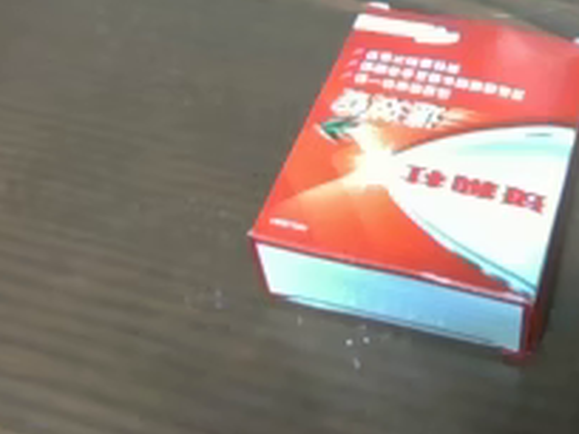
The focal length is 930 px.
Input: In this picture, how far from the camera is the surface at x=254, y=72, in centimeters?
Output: roughly 30.4 cm
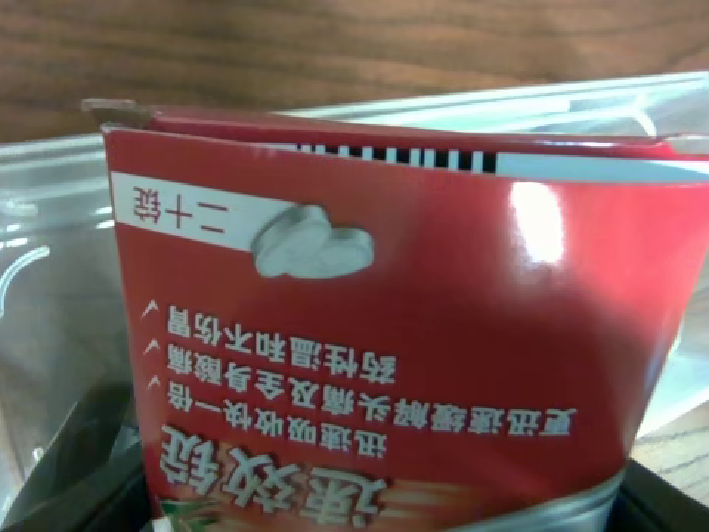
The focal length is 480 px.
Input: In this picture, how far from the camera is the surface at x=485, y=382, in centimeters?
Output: roughly 5.5 cm
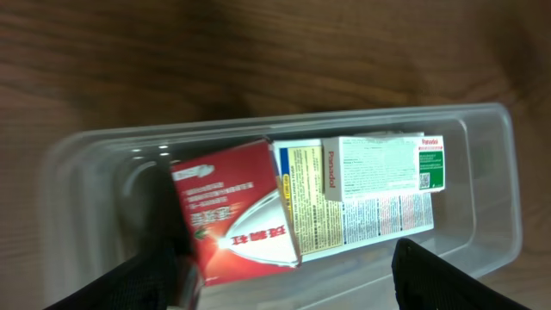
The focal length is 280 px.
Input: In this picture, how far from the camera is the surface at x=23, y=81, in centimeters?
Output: roughly 18.3 cm
